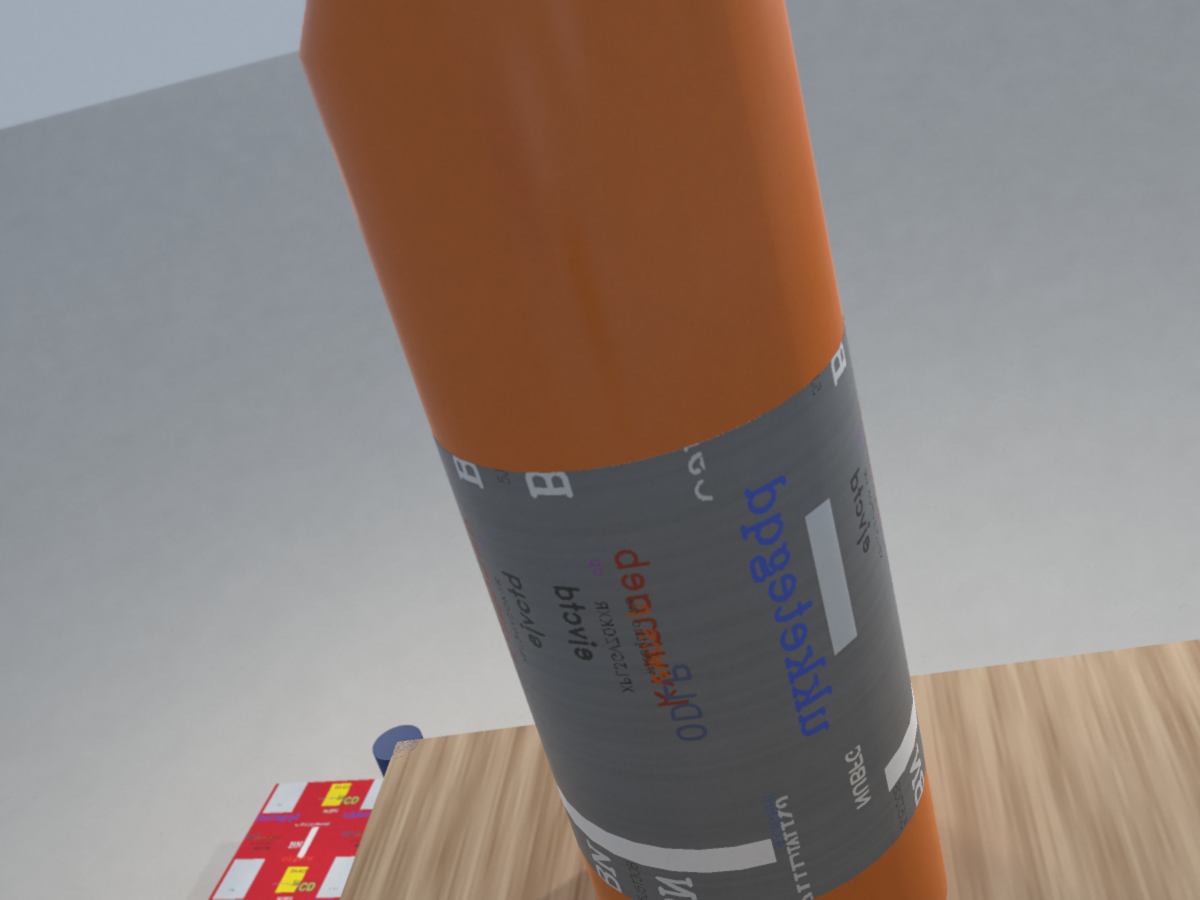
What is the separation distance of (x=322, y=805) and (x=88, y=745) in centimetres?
33.9

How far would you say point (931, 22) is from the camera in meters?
2.575

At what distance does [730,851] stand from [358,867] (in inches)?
6.13

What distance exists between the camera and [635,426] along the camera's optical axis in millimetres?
232

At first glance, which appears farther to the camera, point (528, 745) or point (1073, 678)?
point (528, 745)

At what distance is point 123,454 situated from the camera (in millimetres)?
1646

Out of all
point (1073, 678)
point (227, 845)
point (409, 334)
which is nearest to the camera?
point (409, 334)

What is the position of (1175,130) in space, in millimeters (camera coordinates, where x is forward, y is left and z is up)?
(1703, -746, 414)

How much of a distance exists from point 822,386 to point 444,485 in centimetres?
111.2

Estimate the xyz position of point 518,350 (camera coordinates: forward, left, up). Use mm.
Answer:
(228, 14, 17)

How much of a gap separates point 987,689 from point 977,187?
142.8 cm

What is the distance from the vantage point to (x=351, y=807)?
2.765 feet

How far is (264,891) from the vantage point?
79.4 cm

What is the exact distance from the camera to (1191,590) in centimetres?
90.6

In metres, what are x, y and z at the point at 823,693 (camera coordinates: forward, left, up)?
(0.267, -0.045, -0.049)

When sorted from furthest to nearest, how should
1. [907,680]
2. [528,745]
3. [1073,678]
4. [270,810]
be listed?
1. [270,810]
2. [528,745]
3. [1073,678]
4. [907,680]

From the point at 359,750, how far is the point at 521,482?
79.3 centimetres

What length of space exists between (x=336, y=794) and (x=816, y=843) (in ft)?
2.080

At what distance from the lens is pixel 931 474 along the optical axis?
1122mm

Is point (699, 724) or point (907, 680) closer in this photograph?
point (699, 724)

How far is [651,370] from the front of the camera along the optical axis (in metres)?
0.227

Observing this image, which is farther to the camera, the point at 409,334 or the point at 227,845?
the point at 227,845

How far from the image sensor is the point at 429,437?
145.4 cm
